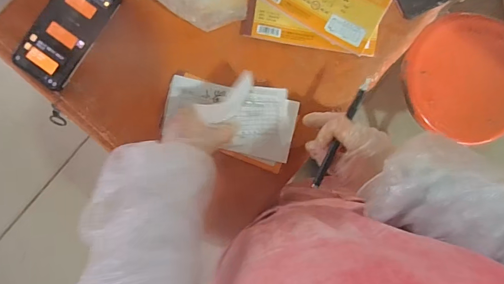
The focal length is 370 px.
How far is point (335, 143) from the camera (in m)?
0.401
